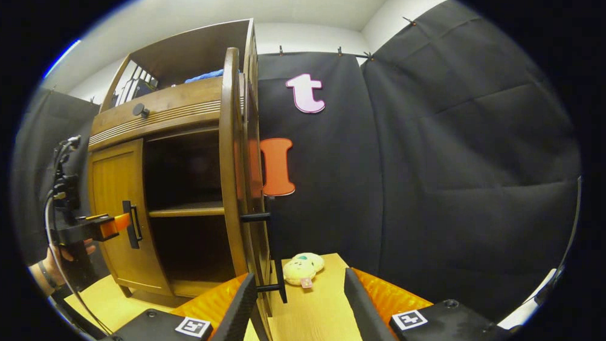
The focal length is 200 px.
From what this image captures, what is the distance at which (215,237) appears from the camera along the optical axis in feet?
2.252

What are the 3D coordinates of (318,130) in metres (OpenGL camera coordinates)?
(0.079, 0.238, -0.988)

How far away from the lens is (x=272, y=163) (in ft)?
3.081

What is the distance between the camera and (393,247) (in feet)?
2.824

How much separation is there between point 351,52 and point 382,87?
43.2 centimetres

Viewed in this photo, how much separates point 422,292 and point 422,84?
3.701 feet

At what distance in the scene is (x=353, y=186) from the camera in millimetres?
976

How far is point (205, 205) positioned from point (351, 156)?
0.759m

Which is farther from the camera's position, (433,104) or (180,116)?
(433,104)

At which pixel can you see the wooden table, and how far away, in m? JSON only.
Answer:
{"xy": [316, 332], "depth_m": 0.335}

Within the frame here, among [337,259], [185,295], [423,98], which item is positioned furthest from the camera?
[337,259]

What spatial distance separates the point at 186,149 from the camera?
643 mm

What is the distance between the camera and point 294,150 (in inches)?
38.02

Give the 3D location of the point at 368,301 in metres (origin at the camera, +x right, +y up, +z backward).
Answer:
(0.038, -0.080, -0.079)

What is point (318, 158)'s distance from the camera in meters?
0.975

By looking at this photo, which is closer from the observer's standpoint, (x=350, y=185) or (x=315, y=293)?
(x=315, y=293)

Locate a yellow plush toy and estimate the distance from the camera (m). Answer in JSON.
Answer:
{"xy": [303, 268], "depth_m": 0.663}

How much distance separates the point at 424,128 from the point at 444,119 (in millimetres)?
128

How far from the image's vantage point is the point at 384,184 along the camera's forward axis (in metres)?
0.989
